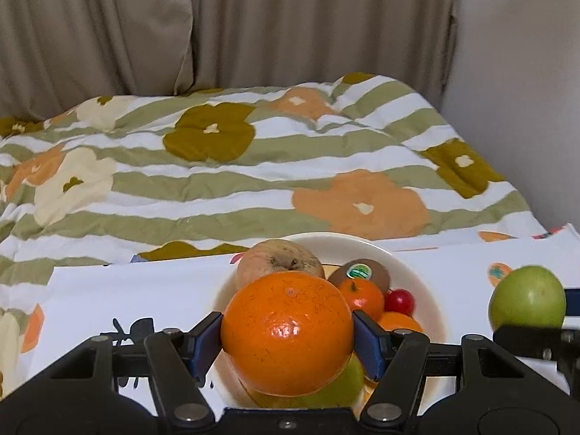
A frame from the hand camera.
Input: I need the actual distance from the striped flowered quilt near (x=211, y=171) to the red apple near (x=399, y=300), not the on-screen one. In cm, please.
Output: ~60.1 cm
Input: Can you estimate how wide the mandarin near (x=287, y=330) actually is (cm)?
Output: It measures about 5.3 cm.
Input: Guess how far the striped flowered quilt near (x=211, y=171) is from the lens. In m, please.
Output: Estimated at 0.748 m.
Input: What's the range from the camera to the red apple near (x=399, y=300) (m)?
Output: Close to 0.258 m.
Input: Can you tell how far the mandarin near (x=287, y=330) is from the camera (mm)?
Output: It's about 120 mm away.
